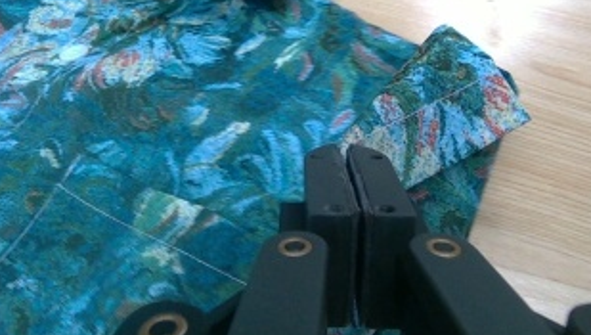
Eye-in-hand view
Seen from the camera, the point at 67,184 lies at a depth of 0.154 m.
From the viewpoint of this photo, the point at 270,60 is 0.190 m away.
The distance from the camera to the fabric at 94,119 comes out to 0.167 m.
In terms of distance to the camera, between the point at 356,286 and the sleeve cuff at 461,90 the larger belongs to the sleeve cuff at 461,90.
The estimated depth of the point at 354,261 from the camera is 0.081 m.
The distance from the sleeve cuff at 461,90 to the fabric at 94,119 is 0.139 m.
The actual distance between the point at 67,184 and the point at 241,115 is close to 0.069 m.
